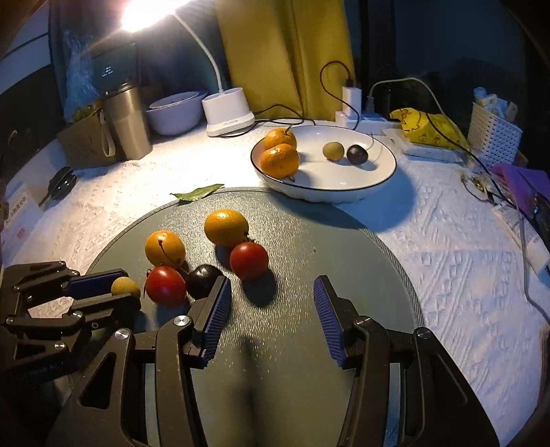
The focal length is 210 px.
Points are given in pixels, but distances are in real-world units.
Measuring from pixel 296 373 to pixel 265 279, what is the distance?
0.072 m

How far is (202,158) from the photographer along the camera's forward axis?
31.8 cm

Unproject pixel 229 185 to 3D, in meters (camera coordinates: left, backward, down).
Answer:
(0.052, -0.252, -0.047)

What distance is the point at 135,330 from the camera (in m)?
0.126

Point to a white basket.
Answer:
(495,132)

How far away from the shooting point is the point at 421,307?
0.392 ft

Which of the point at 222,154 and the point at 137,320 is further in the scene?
the point at 222,154

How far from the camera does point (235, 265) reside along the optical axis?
0.143 metres

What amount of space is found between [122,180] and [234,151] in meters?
0.209

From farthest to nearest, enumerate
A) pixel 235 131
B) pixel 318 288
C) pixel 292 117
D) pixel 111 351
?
pixel 292 117, pixel 235 131, pixel 318 288, pixel 111 351

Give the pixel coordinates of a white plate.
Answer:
[377,178]

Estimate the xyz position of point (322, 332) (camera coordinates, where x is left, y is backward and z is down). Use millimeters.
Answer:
(-32, -120, 69)

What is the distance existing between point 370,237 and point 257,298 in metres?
0.108

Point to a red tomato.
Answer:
(248, 260)

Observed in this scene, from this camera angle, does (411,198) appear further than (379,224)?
Yes

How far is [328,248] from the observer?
168 mm

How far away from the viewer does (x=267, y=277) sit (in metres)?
0.155

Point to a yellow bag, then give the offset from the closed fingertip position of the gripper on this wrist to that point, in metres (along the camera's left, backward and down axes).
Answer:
(426, 128), offset (-0.238, -0.109, -0.185)

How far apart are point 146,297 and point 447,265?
263 millimetres

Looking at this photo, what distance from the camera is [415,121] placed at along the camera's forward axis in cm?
25.4

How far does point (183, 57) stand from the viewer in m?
0.376
